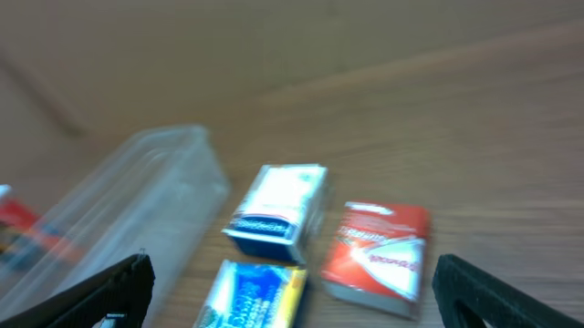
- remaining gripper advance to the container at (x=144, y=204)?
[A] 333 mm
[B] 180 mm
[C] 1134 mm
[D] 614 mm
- B
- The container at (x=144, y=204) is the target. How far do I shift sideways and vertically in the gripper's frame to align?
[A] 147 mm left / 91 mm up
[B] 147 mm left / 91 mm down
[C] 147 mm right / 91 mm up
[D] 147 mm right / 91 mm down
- B
